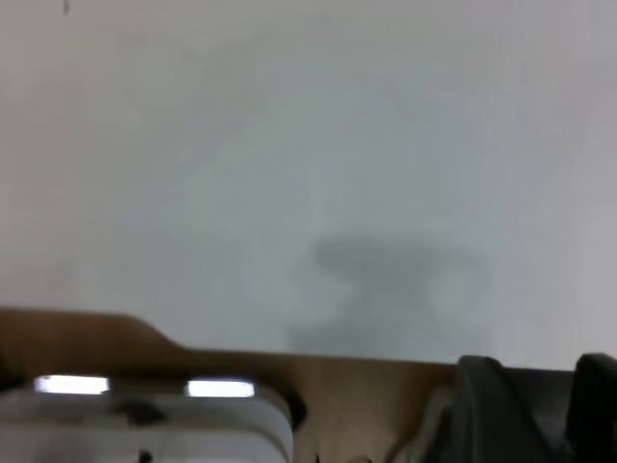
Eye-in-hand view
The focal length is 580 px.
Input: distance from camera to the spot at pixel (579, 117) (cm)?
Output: 50.7 centimetres
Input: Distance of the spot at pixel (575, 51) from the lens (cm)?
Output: 50.6 centimetres
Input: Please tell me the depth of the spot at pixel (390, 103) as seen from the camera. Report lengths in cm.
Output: 49.9 centimetres
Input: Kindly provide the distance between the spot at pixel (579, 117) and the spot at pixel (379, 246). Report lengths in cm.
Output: 20.5 centimetres
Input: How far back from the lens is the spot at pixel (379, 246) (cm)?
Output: 49.8 centimetres
